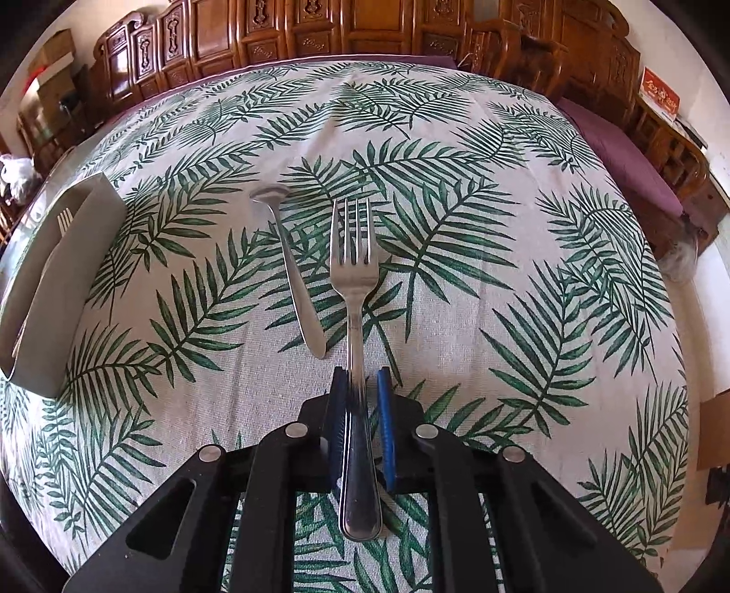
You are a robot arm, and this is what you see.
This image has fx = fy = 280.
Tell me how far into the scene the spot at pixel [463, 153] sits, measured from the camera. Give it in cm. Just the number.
20.9

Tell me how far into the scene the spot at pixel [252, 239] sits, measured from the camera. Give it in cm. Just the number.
16.9

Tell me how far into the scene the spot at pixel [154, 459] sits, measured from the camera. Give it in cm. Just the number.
10.7

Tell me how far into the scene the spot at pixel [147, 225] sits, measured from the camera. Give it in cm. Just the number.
18.5

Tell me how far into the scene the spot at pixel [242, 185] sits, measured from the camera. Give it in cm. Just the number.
19.4

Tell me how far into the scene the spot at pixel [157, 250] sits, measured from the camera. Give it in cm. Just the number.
17.0

